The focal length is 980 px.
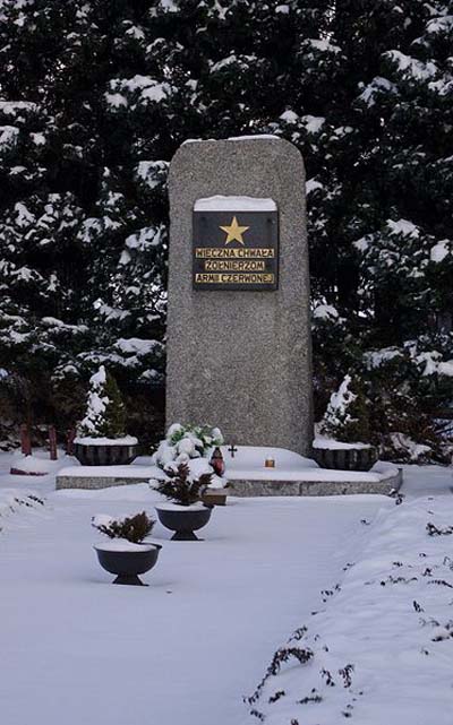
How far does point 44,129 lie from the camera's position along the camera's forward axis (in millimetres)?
21078

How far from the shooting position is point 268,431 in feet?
48.6

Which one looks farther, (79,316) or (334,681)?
(79,316)

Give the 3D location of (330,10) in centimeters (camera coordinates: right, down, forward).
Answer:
(216, -733, 2042)

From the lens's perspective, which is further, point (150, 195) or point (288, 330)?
point (150, 195)

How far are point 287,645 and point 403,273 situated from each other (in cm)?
1325

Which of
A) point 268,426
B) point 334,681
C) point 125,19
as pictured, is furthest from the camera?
point 125,19

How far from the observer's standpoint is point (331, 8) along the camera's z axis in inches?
806

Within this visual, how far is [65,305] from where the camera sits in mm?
21266

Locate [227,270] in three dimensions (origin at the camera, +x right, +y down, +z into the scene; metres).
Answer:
(0.01, -1.40, 14.97)

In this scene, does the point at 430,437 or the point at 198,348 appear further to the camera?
the point at 430,437

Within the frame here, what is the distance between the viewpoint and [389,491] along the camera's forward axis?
43.8 feet

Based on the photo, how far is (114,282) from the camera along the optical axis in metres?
20.8

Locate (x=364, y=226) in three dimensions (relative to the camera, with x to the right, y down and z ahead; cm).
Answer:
(264, -261, 1881)

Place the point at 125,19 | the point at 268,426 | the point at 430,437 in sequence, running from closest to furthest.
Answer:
the point at 268,426, the point at 430,437, the point at 125,19

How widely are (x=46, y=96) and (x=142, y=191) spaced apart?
162 inches

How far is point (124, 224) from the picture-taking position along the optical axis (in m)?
20.0

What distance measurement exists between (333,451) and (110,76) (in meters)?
11.9

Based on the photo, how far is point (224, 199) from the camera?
1516 centimetres

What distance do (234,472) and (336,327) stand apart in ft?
19.8

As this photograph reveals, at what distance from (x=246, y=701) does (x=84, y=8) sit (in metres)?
19.6

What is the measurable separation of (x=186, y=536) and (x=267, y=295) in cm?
618

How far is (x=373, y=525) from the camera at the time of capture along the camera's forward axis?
999cm
